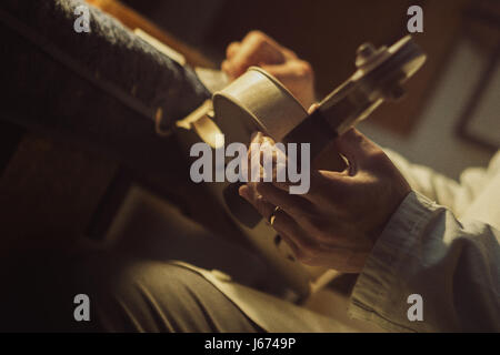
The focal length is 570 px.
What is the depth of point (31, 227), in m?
0.64
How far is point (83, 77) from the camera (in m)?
0.54
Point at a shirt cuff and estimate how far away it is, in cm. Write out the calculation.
Position in the image: (391, 266)
Edge pixels: (372, 321), (417, 192)
Apparent size = sqrt((417 - 372)^2 + (321 - 192)^2) = 137 px
Physical size ≈ 11.0 cm
Distance = focal length * physical size / apparent size = 570 * 11.0 / 137 = 45.8 cm
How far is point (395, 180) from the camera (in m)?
0.46
